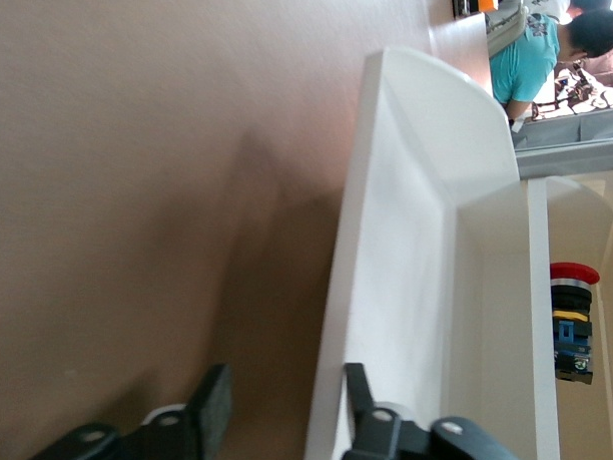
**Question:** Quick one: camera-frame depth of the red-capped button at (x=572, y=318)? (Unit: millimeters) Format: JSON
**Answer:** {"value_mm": 251}

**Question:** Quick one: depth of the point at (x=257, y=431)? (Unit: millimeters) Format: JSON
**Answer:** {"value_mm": 242}

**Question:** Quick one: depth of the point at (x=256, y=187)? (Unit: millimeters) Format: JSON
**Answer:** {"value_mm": 250}

